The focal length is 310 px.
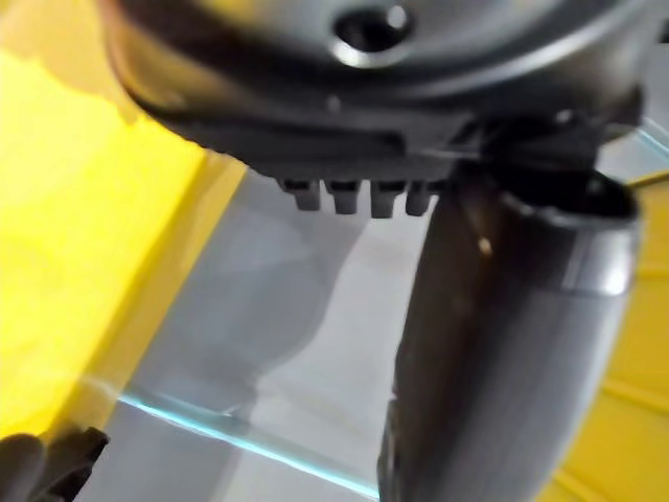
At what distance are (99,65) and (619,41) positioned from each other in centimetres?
22.2

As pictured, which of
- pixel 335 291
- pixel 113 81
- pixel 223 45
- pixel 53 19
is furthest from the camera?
pixel 335 291

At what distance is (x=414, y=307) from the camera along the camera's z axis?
7.3cm

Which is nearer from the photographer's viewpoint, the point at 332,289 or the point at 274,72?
the point at 274,72

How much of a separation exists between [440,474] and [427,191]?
2.61 inches

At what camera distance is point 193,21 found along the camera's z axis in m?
0.04

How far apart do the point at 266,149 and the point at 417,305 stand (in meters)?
0.04

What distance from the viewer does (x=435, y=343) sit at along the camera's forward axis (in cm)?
6.2

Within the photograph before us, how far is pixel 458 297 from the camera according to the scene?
0.06 metres

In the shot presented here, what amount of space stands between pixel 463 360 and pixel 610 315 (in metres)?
0.02

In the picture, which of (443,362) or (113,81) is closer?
(443,362)

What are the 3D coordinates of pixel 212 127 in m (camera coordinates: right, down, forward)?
(-0.022, -0.023, 0.052)

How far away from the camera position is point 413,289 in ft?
0.25

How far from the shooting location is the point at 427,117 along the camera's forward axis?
49 millimetres

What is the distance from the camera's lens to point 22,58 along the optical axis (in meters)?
0.12

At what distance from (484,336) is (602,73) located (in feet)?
0.14

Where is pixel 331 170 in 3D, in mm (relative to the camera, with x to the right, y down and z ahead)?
(-4, -20, 66)

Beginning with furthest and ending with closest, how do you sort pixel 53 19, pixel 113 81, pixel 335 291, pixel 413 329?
pixel 335 291 → pixel 113 81 → pixel 53 19 → pixel 413 329

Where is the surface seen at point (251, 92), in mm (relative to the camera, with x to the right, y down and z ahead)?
(-15, -26, 47)

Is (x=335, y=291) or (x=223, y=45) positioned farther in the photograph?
(x=335, y=291)

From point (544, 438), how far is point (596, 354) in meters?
0.02

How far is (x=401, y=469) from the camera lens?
7.1 centimetres

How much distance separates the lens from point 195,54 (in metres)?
0.04
